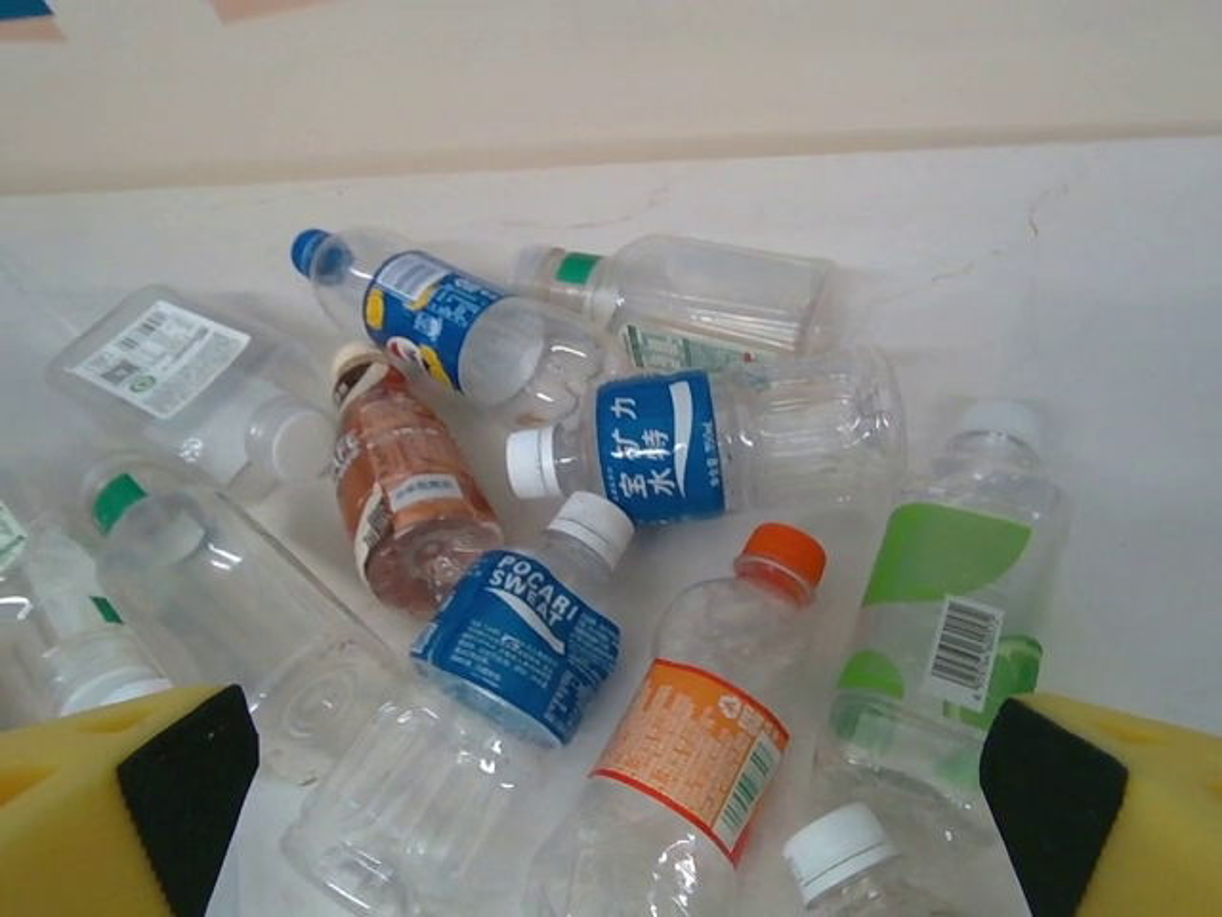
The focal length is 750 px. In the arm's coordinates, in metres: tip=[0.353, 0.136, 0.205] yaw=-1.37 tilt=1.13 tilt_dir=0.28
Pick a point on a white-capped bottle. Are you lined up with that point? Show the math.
White-capped bottle: pixel (690, 444)
Going straight down, the gripper lands at: (702, 893)
Offset right in the picture ≈ 0.007 m
Offset up in the picture ≈ 0.150 m
Picture right, in the arm's axes = (cos(yaw), sin(yaw)) = (cos(-1.37), sin(-1.37)) = (0.199, -0.980)
Picture up, in the arm's axes = (-sin(yaw), cos(yaw)) = (0.980, 0.199)
Move = offset right × picture right + offset up × picture up = 0.007 × (0.199, -0.980) + 0.150 × (0.980, 0.199) = (0.148, 0.023) m
Goal = tip + move = (0.353, 0.136) + (0.148, 0.023) = (0.501, 0.159) m
Length of the move = √(0.148² + 0.023²) = 0.150 m
Lined up (within 0.02 m)? 0.150 ≥ 0.02, so no
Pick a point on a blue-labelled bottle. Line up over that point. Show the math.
Blue-labelled bottle: pixel (417, 826)
Going straight down, the gripper lands at: (702, 893)
Offset right in the picture ≈ -0.101 m
Offset up in the picture ≈ 0.027 m
Picture right, in the arm's axes = (cos(yaw), sin(yaw)) = (cos(-1.37), sin(-1.37)) = (0.199, -0.980)
Picture up, in the arm's axes = (-sin(yaw), cos(yaw)) = (0.980, 0.199)
Move = offset right × picture right + offset up × picture up = -0.101 × (0.199, -0.980) + 0.027 × (0.980, 0.199) = (0.006, 0.104) m
Goal = tip + move = (0.353, 0.136) + (0.006, 0.104) = (0.359, 0.240) m
Length of the move = √(0.006² + 0.104²) = 0.104 m
Lined up before the move (within 0.02 m)? 0.104 ≥ 0.02, so no
